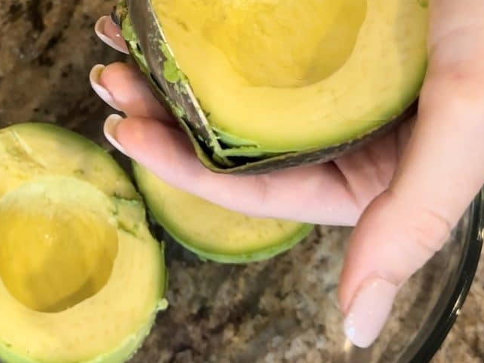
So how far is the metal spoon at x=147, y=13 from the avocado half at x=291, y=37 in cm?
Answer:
6.8 cm
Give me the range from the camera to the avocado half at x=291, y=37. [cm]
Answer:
45.5 cm
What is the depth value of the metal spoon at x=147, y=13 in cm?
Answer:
41.6 cm
